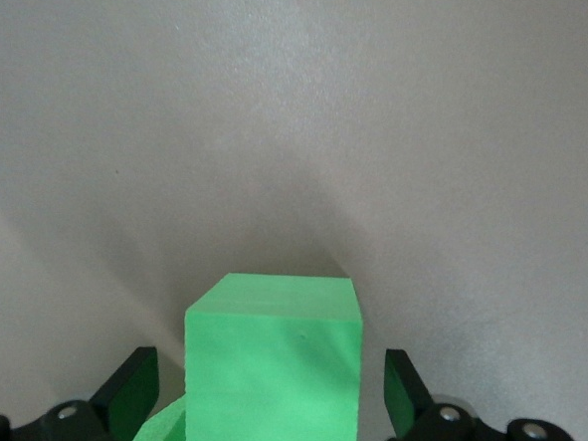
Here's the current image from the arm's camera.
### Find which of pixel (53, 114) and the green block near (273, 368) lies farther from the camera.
Pixel (53, 114)

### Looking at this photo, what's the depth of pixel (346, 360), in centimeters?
12.7 centimeters

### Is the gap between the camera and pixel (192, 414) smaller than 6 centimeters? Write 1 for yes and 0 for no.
0

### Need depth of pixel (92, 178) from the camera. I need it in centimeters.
18.9 centimeters

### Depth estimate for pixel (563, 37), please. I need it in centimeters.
16.7 centimeters

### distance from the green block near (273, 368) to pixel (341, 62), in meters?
0.133 meters

